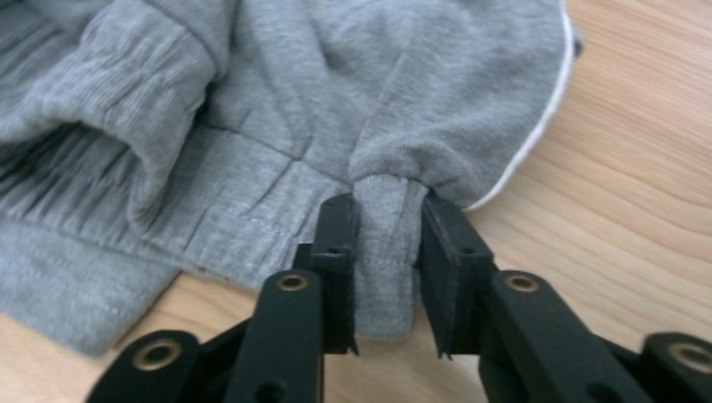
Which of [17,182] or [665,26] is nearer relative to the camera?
[17,182]

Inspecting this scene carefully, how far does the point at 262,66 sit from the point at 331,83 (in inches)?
0.99

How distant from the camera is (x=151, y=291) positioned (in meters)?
0.09

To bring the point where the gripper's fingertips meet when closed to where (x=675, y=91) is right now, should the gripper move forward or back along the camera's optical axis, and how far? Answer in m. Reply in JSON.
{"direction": "forward", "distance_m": 0.024}

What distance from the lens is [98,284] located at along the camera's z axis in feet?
0.31

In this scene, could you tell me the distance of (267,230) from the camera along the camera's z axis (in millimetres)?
98

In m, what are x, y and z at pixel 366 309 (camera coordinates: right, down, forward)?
(0.003, 0.026, 0.089)

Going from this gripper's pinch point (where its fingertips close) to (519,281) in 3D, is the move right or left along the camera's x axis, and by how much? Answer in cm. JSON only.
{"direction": "right", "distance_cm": 2.2}

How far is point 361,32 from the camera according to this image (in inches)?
4.50

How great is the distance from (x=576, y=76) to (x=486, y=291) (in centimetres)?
11.6

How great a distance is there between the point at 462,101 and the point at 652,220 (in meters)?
0.08

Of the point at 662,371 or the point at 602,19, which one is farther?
the point at 602,19

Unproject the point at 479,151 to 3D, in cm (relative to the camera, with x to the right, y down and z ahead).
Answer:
(3.2, -1.3, 9.3)

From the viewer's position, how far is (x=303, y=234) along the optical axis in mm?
98

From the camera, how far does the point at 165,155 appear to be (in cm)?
9.9

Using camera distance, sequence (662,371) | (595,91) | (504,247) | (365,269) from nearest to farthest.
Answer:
1. (662,371)
2. (365,269)
3. (504,247)
4. (595,91)

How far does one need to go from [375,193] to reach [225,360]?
0.05 meters

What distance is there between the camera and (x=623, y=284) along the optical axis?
11.1 centimetres

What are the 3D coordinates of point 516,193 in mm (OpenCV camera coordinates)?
(56, -3, 125)

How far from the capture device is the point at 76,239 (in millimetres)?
99

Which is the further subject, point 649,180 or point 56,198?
point 649,180

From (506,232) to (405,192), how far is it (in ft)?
0.16

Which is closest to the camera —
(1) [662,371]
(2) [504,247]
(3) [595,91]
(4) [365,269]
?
(1) [662,371]

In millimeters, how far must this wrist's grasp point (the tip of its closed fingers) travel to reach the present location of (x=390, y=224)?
22

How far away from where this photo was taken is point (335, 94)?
0.373ft

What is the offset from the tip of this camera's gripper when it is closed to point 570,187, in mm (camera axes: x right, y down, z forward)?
(65, -13, 12)
